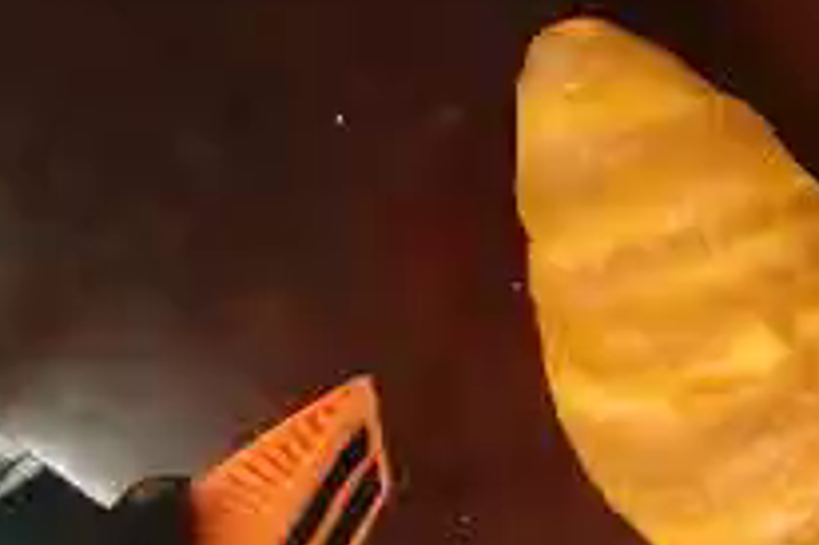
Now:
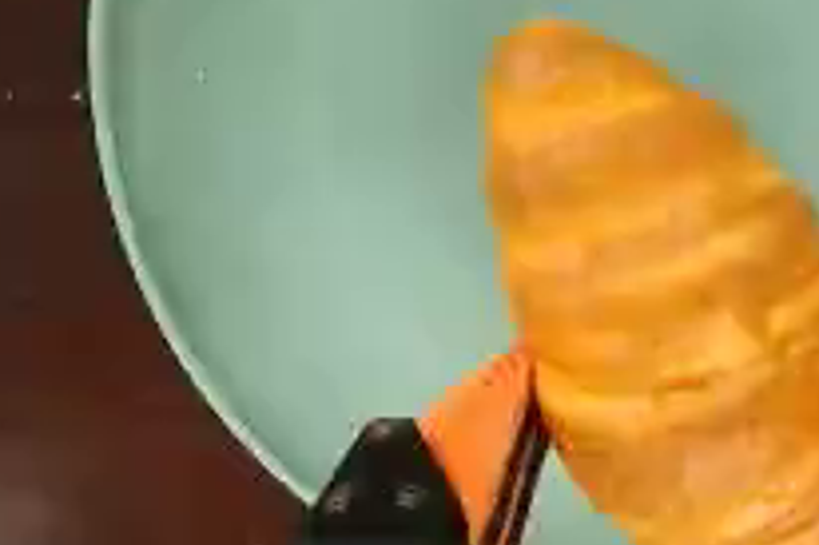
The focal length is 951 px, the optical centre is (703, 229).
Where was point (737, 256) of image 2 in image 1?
moved
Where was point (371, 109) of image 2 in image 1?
out of view
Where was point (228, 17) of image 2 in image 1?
out of view
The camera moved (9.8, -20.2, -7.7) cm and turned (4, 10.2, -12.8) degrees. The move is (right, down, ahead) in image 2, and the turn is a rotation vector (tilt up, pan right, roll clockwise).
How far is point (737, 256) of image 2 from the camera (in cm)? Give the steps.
Match in image 1: it moved, so can't triangulate
Estimated depth: about 16.1 cm
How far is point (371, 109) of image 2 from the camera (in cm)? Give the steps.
Match in image 1: out of view, so can't triangulate
Estimated depth: about 20.6 cm
